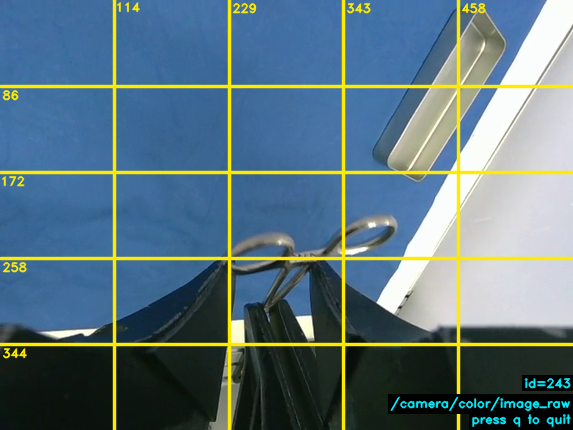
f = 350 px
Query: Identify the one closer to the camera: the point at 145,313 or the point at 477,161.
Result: point at 145,313
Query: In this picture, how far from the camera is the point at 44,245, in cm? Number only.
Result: 31.4
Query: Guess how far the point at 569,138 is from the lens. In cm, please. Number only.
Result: 57.0
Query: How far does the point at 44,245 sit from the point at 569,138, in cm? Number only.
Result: 74.6
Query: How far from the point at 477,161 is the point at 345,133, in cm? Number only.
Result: 30.1
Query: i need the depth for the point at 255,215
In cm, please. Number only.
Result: 41.3
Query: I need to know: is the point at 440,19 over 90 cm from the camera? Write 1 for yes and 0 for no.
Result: 0
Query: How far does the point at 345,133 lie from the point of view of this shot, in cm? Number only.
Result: 41.8
